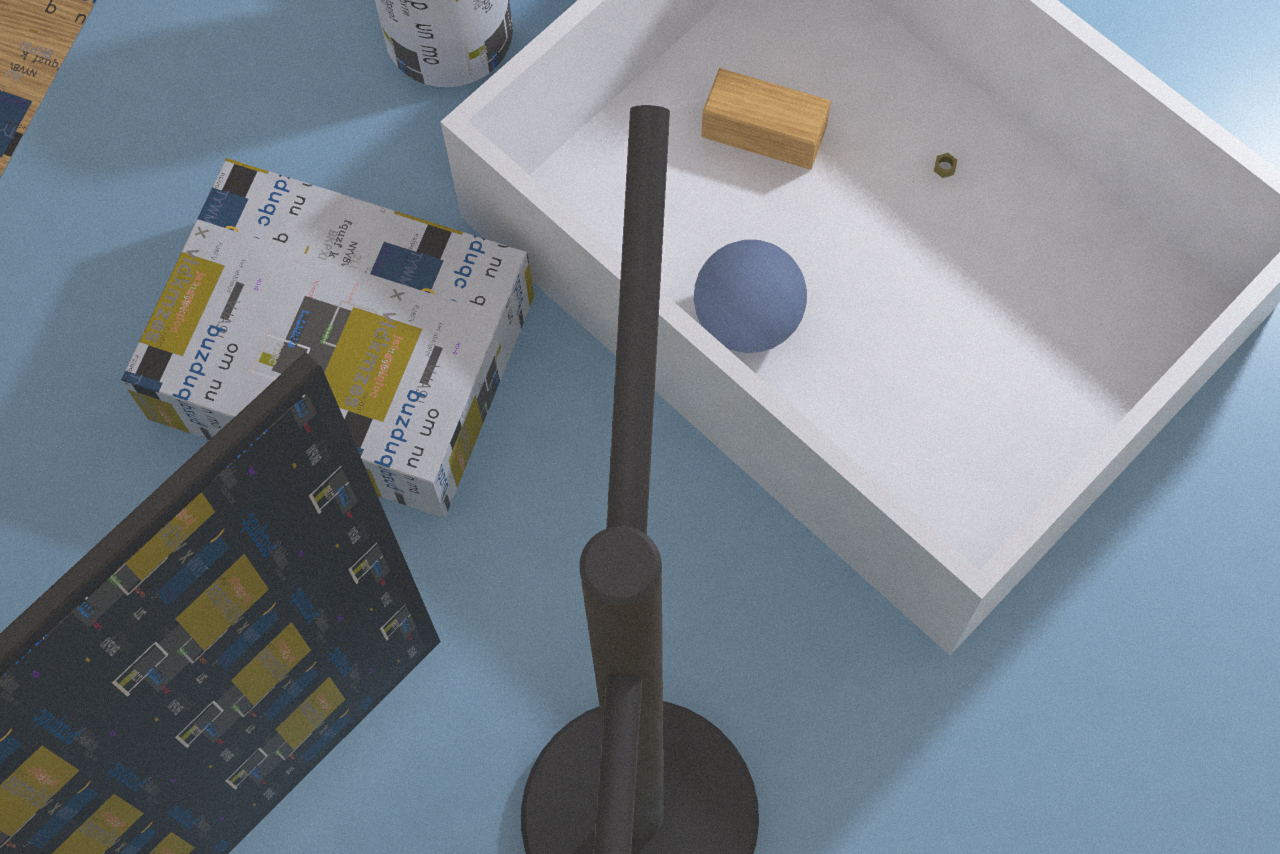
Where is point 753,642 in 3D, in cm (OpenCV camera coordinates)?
(6.5, 12.3, 112.2)

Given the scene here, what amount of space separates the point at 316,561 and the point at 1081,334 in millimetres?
564

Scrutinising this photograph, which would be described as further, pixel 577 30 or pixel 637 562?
pixel 577 30

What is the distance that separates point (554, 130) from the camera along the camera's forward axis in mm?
1207

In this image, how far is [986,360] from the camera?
117.8cm

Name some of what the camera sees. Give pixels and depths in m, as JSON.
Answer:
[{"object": "ball", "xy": [750, 296], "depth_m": 1.125}, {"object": "nut", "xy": [945, 159], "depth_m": 1.222}]

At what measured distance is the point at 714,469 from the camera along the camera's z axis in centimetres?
115.9

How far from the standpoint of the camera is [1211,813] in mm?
1085

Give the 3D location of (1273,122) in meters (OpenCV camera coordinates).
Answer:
(0.398, -0.191, 1.235)

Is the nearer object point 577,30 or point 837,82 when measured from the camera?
point 577,30

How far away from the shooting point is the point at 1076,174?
1221 mm

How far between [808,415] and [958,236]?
151mm

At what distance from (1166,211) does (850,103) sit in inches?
8.13

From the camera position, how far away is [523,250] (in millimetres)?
1169

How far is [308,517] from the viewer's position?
75.7cm

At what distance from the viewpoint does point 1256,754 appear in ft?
3.596

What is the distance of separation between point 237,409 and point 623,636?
0.507 m

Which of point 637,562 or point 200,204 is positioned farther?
point 200,204
